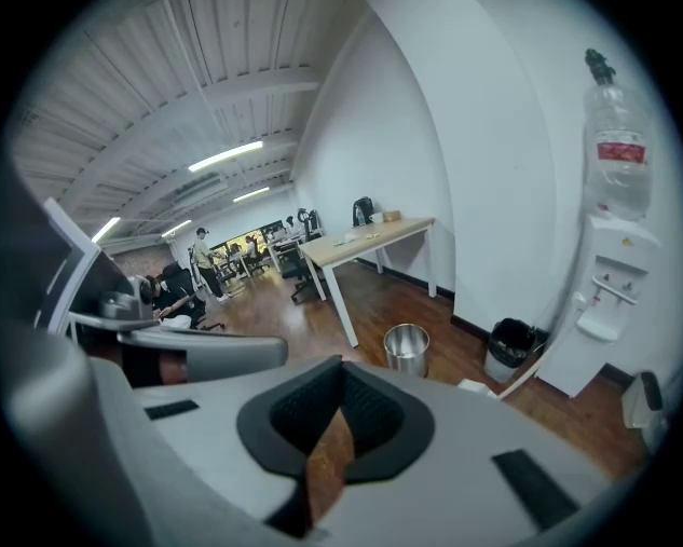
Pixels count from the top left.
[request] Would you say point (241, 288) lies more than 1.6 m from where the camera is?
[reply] Yes.
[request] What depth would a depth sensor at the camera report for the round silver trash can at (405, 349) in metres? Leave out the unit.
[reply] 0.95
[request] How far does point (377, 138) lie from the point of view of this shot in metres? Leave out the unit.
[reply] 1.30
